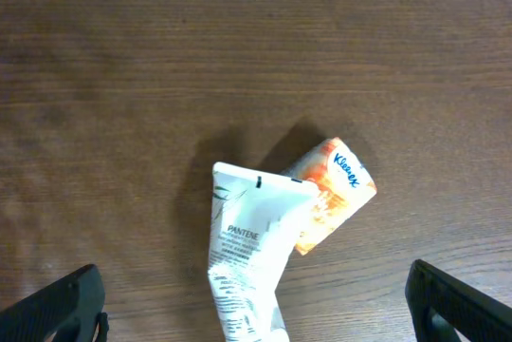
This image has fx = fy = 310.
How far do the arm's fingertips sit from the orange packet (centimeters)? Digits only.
14
